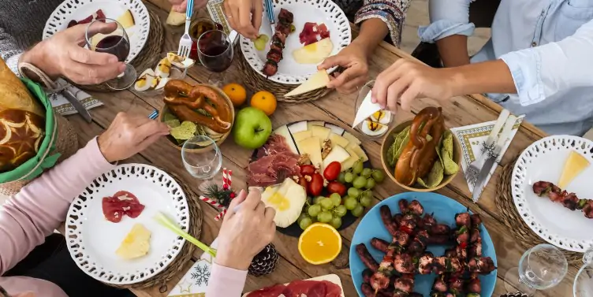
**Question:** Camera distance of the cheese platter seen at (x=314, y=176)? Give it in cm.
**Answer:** ~139.5 centimetres

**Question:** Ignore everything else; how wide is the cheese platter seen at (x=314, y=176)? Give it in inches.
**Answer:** ~11.2 inches

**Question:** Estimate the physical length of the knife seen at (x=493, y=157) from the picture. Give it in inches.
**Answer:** ~7.9 inches

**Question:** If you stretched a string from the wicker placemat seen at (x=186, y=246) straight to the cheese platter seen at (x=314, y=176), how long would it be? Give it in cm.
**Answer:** ~30.6 centimetres

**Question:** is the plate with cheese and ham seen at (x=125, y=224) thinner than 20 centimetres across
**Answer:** no

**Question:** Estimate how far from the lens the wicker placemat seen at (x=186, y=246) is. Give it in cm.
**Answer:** ~135.6 centimetres

